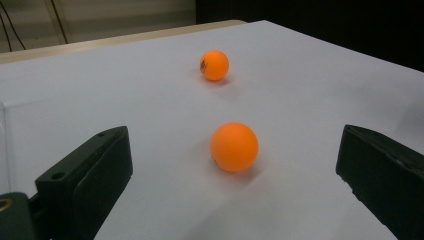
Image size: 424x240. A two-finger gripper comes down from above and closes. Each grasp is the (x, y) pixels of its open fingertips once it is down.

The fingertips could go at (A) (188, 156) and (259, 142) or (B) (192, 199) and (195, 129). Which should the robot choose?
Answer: A

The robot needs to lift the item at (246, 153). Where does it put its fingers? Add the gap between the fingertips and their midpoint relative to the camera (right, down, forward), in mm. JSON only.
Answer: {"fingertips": [[202, 147], [261, 172]], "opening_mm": 54, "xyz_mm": [16, 33, 183]}

